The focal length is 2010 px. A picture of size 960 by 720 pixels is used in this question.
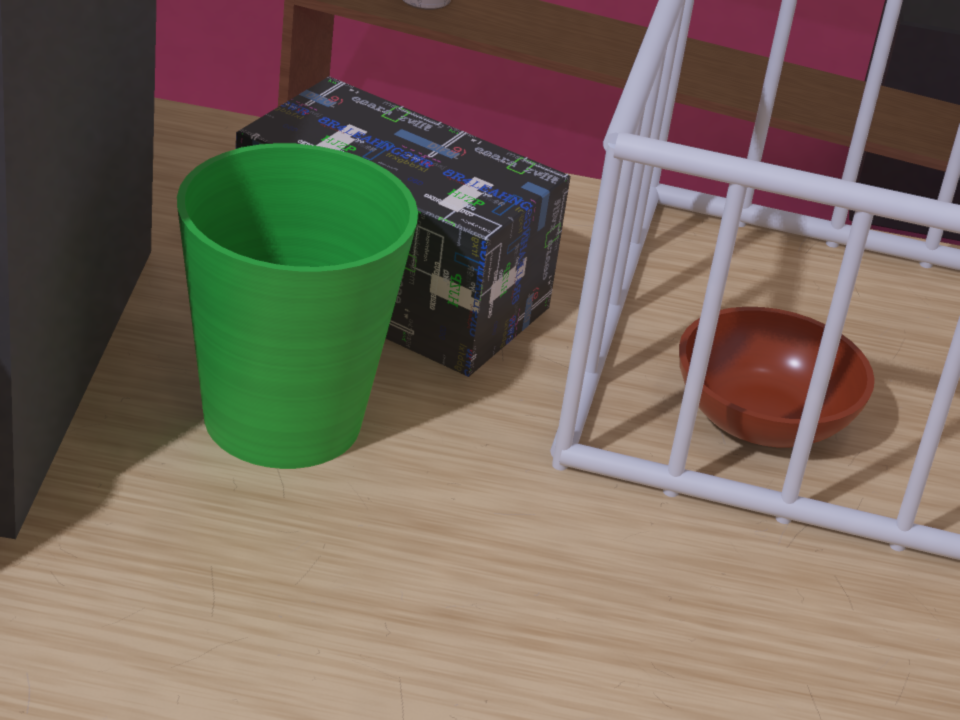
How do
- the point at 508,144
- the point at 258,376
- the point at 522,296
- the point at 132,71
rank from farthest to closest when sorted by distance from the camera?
the point at 508,144 > the point at 522,296 > the point at 132,71 > the point at 258,376

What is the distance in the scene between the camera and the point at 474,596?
741 mm

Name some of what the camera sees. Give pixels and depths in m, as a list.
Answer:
- cup [284, 320]: 0.734 m

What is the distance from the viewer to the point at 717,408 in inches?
31.97

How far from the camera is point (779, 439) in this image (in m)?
0.811

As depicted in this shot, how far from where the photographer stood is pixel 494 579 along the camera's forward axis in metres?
0.750

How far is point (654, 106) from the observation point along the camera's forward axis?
2.725 feet

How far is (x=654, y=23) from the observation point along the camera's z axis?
0.797m

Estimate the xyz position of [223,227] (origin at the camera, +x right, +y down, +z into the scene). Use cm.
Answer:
(-10.1, -5.2, 78.8)

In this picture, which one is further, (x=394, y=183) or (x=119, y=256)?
(x=119, y=256)

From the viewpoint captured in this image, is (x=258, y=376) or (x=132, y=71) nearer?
(x=258, y=376)

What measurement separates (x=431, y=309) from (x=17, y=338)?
20.4 cm

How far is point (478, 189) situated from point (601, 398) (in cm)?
10.2

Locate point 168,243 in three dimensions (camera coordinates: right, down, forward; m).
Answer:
(-0.141, -0.053, 0.907)

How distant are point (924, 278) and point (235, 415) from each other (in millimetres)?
361

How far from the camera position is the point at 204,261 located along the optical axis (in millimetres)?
732

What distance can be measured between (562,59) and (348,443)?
1.698 metres

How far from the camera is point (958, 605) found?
768 mm
